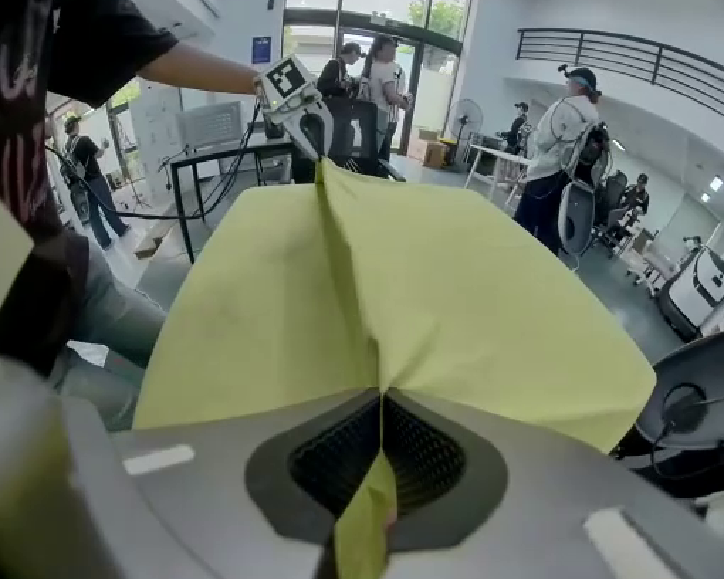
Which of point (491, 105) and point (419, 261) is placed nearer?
point (419, 261)

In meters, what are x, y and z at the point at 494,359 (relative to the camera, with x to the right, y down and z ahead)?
(0.149, 0.081, 0.212)

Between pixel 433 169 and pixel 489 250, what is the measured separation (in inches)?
163.96

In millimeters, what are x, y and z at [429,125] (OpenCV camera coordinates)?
(1399, -3597, 3870)

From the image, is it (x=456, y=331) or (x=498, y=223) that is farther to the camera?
(x=498, y=223)

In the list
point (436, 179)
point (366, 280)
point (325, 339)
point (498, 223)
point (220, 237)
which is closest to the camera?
point (325, 339)

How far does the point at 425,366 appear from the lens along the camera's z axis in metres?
0.209

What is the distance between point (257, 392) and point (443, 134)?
5634 millimetres

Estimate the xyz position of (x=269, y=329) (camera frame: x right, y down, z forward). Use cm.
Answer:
(-10.5, 4.5, 23.5)

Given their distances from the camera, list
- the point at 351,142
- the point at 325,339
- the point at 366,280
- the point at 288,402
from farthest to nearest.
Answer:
the point at 351,142 > the point at 366,280 > the point at 325,339 > the point at 288,402

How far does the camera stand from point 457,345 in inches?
8.94

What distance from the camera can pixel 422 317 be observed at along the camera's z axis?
0.256 m

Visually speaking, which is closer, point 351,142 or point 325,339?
point 325,339

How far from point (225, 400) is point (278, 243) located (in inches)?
9.91

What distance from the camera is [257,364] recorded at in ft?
0.675

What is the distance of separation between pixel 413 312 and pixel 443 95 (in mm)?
5575

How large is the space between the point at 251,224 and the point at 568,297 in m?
0.608

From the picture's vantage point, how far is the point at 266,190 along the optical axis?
1.693ft

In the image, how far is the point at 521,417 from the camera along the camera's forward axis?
0.163 metres

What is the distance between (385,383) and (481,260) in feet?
0.922

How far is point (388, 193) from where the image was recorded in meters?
0.522

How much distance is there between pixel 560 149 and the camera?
2.876ft

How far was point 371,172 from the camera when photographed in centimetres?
116.4
